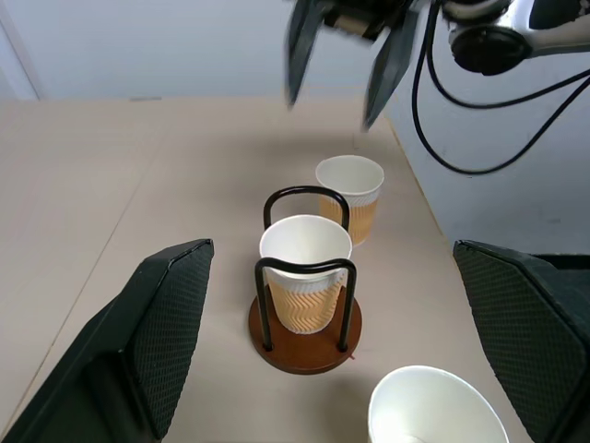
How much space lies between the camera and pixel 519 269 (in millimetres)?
73

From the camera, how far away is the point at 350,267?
0.244 m

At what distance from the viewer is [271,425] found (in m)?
0.274

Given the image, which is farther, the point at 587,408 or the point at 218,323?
the point at 218,323

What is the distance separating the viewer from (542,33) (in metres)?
0.290

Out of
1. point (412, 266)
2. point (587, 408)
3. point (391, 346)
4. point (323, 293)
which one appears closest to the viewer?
point (587, 408)

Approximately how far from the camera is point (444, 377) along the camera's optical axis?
21.9 cm

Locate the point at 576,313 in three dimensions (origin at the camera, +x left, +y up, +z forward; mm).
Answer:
(-49, -15, 61)

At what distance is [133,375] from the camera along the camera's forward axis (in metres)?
0.060

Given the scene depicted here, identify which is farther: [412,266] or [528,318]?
[412,266]

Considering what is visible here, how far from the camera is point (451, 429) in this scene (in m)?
0.233

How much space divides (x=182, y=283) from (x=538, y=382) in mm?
74

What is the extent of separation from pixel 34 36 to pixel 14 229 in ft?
1.870

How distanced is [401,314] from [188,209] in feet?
0.948

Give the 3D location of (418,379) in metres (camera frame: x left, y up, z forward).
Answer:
(-0.077, -0.097, 0.225)

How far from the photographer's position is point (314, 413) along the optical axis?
0.279 metres

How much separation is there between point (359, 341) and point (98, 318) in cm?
29.0

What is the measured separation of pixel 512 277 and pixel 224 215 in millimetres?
403

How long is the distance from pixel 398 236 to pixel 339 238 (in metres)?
0.154

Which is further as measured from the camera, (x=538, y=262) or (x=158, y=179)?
(x=158, y=179)

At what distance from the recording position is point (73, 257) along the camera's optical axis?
1.345 ft

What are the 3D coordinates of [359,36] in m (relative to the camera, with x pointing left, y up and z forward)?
(-0.046, 0.133, 0.254)

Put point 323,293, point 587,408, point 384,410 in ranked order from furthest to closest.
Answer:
point 323,293
point 384,410
point 587,408
